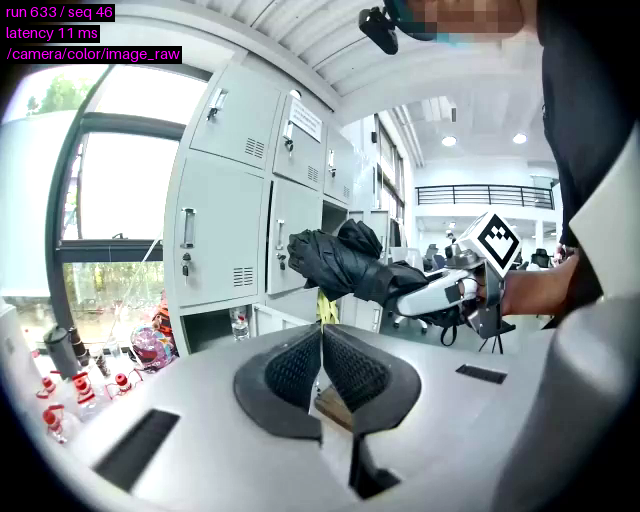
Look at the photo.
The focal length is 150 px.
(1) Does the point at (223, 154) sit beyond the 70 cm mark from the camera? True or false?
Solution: false
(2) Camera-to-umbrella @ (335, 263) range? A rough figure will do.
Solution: 23 cm from the camera.
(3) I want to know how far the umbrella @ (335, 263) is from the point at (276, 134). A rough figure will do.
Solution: Looks like 61 cm.
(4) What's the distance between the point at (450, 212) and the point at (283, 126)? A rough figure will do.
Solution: Somewhere around 654 cm.
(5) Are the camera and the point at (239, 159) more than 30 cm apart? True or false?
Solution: true
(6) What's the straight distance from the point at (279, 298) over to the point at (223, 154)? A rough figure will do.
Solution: Close to 57 cm.
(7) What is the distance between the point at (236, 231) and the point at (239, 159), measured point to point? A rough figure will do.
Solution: The distance is about 25 cm.
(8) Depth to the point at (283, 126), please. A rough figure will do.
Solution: Approximately 52 cm.
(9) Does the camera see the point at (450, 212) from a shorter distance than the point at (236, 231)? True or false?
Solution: false
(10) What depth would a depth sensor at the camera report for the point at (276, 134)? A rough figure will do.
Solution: Looks like 51 cm.
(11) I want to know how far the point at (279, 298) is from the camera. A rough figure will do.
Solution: That's 60 cm.
